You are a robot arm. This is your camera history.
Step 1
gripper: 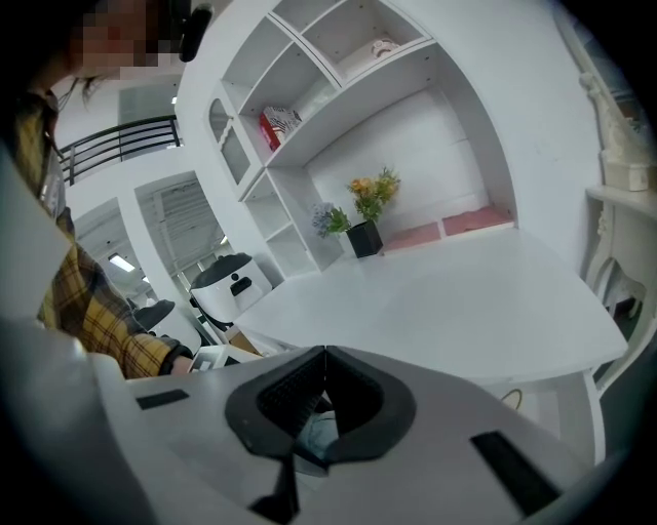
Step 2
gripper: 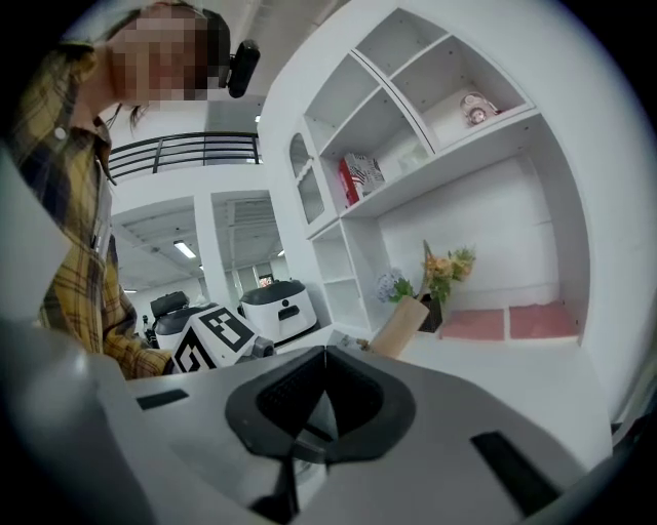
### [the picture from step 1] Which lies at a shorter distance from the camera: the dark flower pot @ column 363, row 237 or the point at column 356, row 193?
point at column 356, row 193

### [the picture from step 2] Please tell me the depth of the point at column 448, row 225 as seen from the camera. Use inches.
18.9

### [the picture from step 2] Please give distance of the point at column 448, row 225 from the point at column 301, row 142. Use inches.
32.2

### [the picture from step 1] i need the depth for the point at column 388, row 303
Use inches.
11.0

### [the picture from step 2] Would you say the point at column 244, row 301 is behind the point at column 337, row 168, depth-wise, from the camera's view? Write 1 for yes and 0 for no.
1

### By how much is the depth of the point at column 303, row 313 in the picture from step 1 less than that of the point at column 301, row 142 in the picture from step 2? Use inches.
11.9

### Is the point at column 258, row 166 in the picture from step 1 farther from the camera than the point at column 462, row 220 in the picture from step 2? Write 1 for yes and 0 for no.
1

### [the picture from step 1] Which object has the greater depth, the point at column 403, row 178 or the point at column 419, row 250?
point at column 403, row 178

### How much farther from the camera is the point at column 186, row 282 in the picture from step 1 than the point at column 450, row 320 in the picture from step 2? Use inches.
131.1

